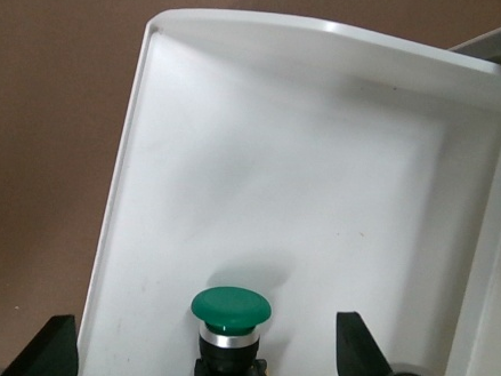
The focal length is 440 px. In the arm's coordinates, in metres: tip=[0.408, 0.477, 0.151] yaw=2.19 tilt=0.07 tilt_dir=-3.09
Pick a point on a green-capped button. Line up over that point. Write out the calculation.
Green-capped button: pixel (231, 310)
Where the gripper would land: (208, 269)
Offset right in the picture ≈ 0.010 m
Offset up in the picture ≈ -0.011 m
Picture right, in the arm's axes = (cos(yaw), sin(yaw)) = (cos(2.19), sin(2.19)) = (-0.580, 0.814)
Picture up, in the arm's axes = (-sin(yaw), cos(yaw)) = (-0.814, -0.580)
Move = offset right * picture right + offset up * picture up = 0.010 * (-0.580, 0.814) + (-0.011) * (-0.814, -0.580) = (0.003, 0.015) m
New position = tip + move = (0.408, 0.477) + (0.003, 0.015) = (0.411, 0.492) m
Distance to move = sqrt(0.003^2 + 0.015^2) = 0.015 m
Lined up to begin with (within 0.02 m)? 0.015 < 0.02, so yes
